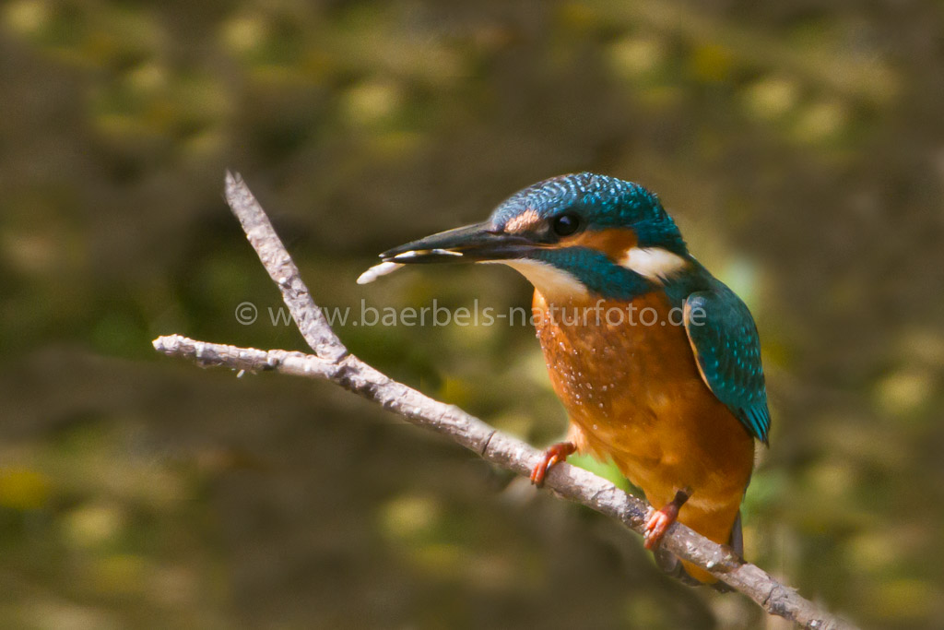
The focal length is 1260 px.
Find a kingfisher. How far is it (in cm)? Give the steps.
Position in the image: (630, 346)
Opposite edges: (522, 190), (740, 552)
Span in pixels = √((740 - 522)² + (552 - 190)²) = 423 px
Actual span ≈ 9.6 cm
Distance = focal length × actual span / span in pixels = 1260 × 9.6 / 423 = 28.6 cm
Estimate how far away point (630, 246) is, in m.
0.276
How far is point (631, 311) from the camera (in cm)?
28.2
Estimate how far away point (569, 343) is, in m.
0.287
